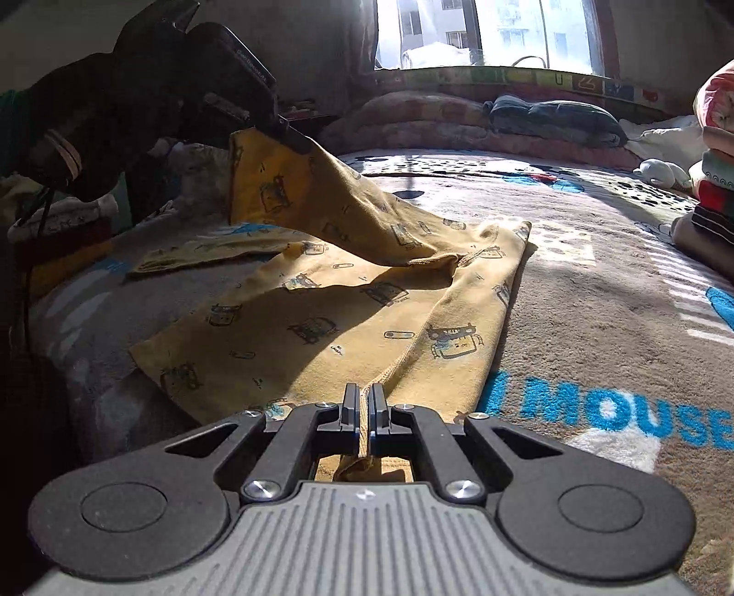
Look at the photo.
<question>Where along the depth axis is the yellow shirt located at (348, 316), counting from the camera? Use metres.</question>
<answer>0.241</answer>
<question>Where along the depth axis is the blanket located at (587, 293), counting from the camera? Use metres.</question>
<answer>0.241</answer>
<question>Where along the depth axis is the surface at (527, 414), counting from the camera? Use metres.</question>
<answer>0.154</answer>
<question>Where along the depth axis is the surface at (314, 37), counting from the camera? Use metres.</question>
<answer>1.576</answer>
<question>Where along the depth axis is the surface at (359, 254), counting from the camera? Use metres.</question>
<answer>0.292</answer>
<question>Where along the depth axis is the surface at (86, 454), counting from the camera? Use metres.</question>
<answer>0.152</answer>
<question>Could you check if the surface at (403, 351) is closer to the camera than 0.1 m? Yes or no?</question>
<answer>No.</answer>
